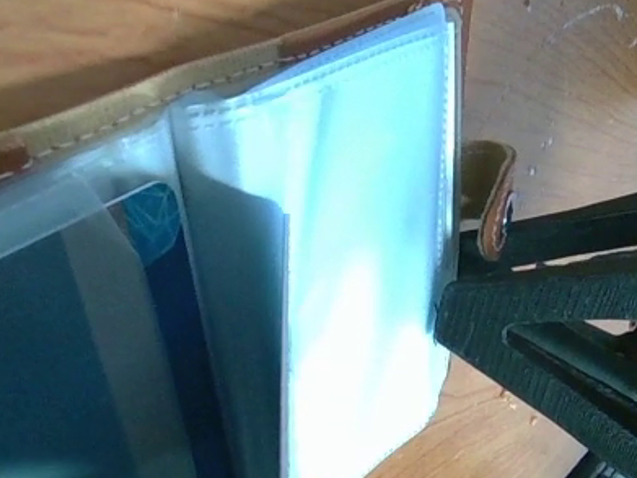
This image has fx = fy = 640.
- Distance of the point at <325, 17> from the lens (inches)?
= 4.4
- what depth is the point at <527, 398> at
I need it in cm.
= 14.2
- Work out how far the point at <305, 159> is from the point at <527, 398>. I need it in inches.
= 3.1
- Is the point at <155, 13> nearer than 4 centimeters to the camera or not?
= nope
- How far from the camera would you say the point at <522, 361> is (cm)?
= 14.0
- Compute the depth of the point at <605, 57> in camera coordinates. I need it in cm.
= 25.1
